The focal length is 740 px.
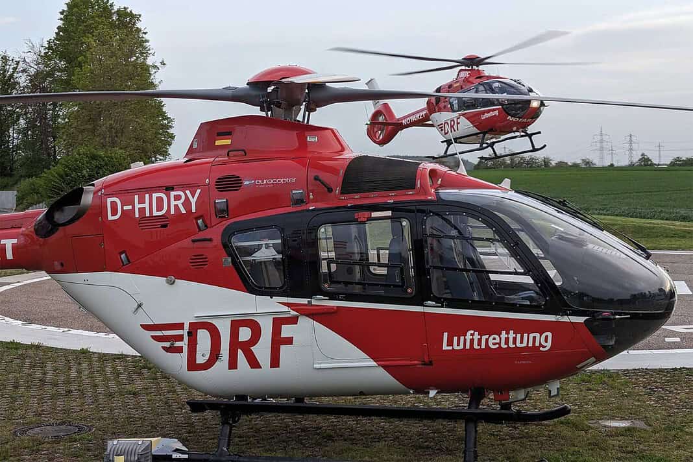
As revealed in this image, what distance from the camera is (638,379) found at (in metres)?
9.21

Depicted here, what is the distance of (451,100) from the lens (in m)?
26.2

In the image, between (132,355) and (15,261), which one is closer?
(15,261)

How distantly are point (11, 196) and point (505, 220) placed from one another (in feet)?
146

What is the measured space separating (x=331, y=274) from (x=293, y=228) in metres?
0.52

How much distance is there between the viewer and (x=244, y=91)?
22.4 feet

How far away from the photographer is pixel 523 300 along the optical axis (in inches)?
236

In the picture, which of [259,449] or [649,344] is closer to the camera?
[259,449]

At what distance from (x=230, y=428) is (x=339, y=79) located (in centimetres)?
314

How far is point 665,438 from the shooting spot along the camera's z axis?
6.98m

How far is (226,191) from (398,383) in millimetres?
2272

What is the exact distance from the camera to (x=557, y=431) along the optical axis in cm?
729

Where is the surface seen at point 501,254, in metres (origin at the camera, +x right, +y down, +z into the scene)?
(1.26, 0.19, 6.07)

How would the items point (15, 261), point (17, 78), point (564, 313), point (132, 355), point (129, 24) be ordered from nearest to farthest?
point (564, 313) → point (15, 261) → point (132, 355) → point (129, 24) → point (17, 78)

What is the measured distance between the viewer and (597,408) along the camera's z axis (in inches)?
319

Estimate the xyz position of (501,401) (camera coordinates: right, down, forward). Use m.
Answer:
(1.36, 1.50, 6.55)

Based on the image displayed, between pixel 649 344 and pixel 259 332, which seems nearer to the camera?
pixel 259 332

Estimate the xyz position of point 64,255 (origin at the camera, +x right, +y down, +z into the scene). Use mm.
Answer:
(-2670, 230, 7055)

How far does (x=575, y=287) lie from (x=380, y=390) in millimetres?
1871

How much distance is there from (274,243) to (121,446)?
210 centimetres

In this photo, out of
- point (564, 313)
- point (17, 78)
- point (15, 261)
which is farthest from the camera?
point (17, 78)

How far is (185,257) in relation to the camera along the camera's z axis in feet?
21.8

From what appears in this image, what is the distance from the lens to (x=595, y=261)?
6.07 meters
